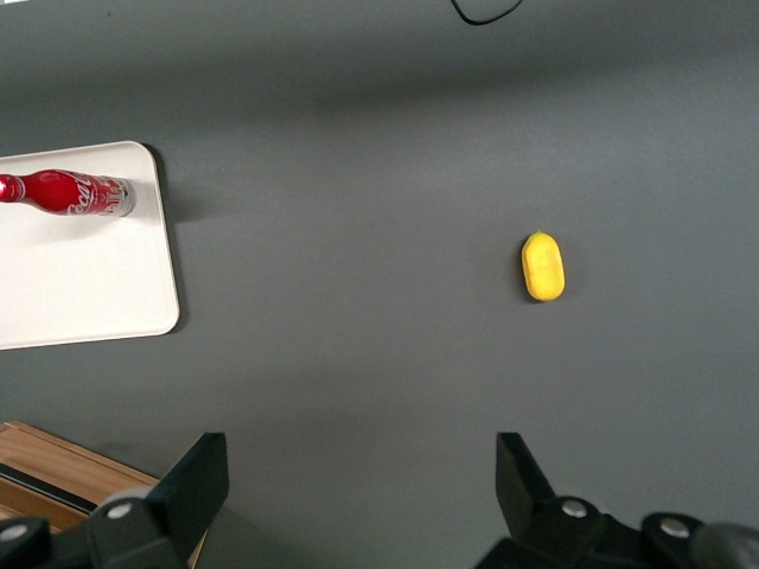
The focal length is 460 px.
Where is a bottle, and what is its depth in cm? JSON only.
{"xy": [62, 192], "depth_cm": 49.9}
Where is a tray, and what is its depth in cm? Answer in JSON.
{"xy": [88, 277], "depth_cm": 63.7}
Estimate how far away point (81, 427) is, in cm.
66.8
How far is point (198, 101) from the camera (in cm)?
59.5
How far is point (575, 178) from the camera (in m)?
0.578
